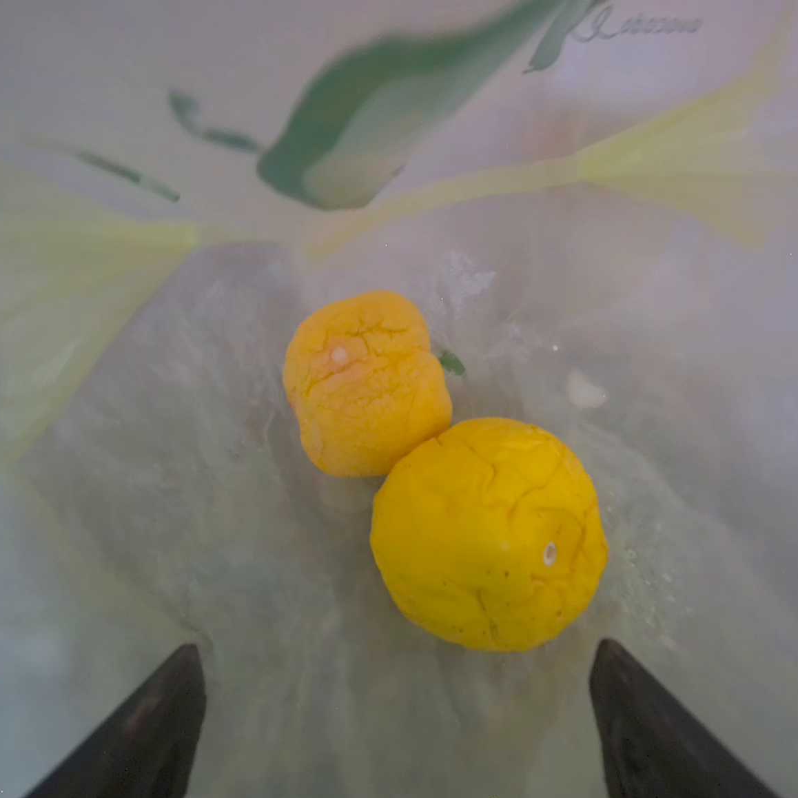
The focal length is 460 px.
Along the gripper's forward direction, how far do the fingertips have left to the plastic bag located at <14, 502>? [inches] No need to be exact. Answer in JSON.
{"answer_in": 3}
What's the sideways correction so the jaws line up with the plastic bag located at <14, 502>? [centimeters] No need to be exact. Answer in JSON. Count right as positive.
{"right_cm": -15}
